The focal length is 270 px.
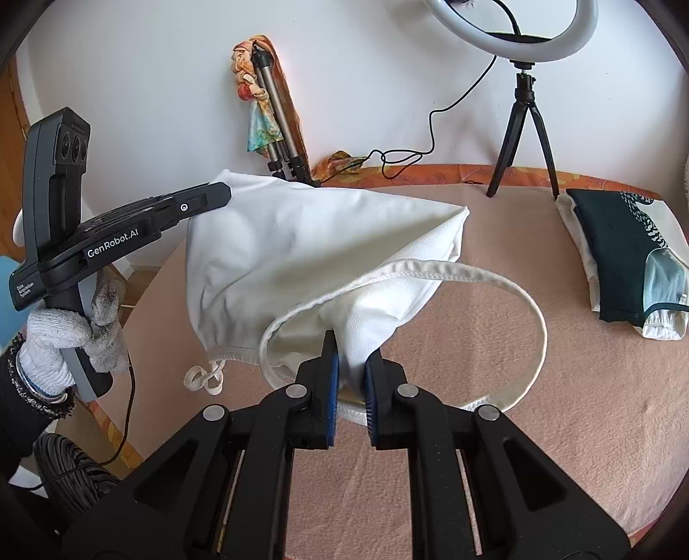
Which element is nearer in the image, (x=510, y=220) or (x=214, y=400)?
(x=214, y=400)

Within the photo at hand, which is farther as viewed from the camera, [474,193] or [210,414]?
[474,193]

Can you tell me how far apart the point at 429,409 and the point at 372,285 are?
0.203 ft

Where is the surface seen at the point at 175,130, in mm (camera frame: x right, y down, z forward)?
(-468, -388, 537)

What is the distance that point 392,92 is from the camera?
390mm

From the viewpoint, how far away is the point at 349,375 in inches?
3.96

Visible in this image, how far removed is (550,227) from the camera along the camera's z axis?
28.6cm

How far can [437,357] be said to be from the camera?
0.725 ft

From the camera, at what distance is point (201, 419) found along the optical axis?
0.198 ft

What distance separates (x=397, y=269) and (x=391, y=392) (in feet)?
0.172

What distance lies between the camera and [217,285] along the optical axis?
0.182 metres

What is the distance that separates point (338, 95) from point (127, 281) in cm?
167.4

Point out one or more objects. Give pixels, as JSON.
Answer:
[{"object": "beige blanket", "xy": [560, 431]}]

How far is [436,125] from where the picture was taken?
0.415m

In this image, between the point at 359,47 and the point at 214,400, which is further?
the point at 359,47

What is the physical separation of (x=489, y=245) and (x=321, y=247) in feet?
0.773

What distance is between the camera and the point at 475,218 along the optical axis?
0.334 m

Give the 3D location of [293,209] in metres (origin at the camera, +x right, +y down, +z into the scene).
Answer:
(-0.035, -0.041, 0.168)
